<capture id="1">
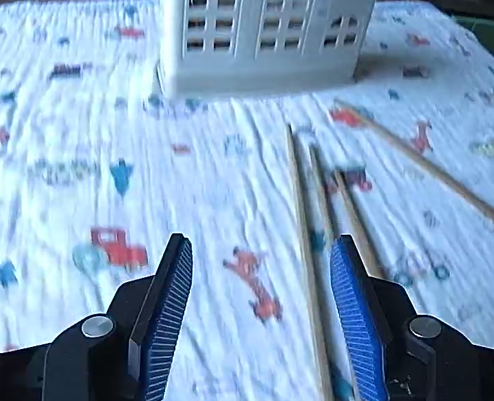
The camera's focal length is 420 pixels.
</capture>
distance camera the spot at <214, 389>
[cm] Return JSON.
{"value_cm": 20.4}

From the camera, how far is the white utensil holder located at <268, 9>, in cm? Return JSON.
{"value_cm": 31.0}

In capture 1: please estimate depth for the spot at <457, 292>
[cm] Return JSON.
{"value_cm": 25.5}

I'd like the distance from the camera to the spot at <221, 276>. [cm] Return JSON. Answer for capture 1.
{"value_cm": 24.9}

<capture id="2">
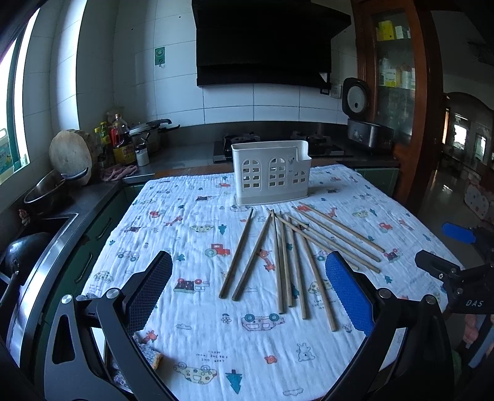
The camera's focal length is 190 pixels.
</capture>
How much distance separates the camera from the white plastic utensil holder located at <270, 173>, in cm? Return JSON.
{"value_cm": 43.9}

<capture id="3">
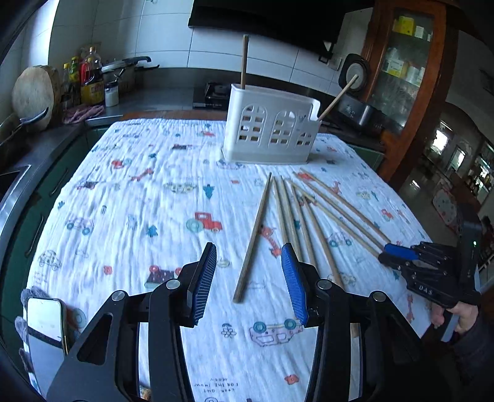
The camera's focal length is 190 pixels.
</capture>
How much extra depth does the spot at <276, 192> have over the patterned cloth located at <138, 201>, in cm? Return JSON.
{"value_cm": 7.0}

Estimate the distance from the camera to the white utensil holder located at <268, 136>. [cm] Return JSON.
{"value_cm": 34.3}

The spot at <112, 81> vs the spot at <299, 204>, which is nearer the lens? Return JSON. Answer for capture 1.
{"value": "spot at <299, 204>"}

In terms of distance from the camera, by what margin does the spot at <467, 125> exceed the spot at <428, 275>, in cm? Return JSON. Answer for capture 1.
{"value_cm": 12.4}

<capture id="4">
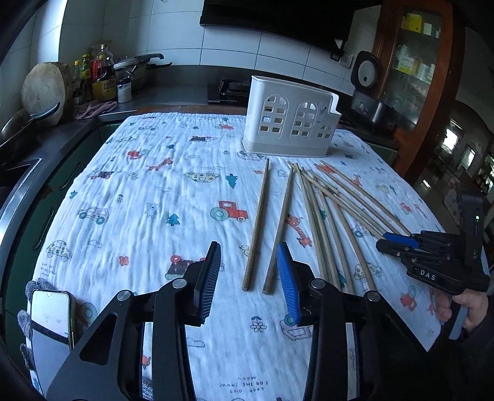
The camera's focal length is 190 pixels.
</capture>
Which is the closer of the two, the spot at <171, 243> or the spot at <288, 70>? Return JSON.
{"value": "spot at <171, 243>"}

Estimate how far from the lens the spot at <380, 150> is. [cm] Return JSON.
{"value_cm": 84.7}

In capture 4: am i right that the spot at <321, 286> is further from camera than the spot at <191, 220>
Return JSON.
{"value": false}

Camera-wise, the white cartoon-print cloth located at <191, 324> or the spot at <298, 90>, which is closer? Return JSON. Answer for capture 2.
{"value": "white cartoon-print cloth located at <191, 324>"}

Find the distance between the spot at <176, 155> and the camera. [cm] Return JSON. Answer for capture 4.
{"value_cm": 31.3}

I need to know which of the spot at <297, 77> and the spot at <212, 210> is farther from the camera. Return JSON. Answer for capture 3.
{"value": "spot at <297, 77>"}

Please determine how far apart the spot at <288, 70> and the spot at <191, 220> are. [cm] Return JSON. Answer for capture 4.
{"value_cm": 118.5}

